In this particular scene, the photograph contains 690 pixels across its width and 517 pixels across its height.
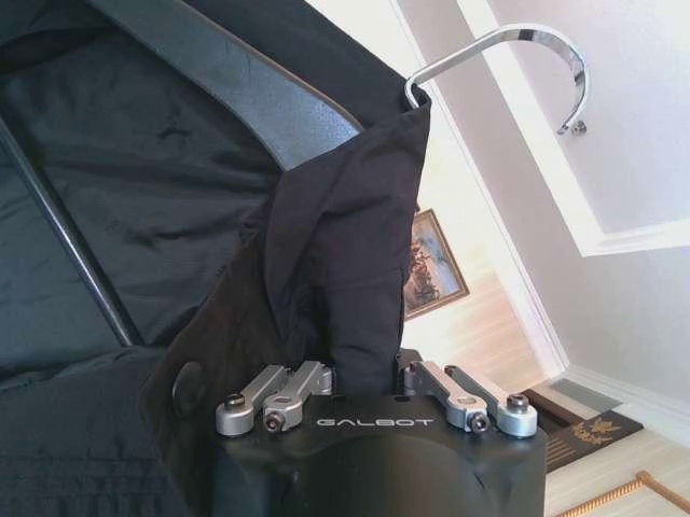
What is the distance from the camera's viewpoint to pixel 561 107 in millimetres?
2475

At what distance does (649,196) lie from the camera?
213.3cm

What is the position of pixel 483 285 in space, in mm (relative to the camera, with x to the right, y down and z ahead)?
(1256, 216, 3688)

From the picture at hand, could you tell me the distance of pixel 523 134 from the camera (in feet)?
9.032

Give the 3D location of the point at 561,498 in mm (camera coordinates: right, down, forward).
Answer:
(1147, 1231, 2166)

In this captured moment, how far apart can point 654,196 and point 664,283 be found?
447 millimetres

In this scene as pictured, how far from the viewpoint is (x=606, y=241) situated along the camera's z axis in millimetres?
2568

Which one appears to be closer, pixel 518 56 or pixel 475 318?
pixel 518 56

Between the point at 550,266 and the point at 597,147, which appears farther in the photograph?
the point at 550,266

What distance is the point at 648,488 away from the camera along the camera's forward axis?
1987 millimetres

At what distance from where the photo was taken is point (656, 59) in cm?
177.5

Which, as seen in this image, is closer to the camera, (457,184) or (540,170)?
(540,170)

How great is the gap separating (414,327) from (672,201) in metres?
2.104

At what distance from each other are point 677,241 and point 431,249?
1.913 m

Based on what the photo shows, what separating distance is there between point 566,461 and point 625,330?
0.896 metres

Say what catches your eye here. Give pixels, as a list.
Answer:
- clothes hanger (249, 91)

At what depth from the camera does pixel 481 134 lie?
3.336m

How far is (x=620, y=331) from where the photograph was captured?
2679 millimetres
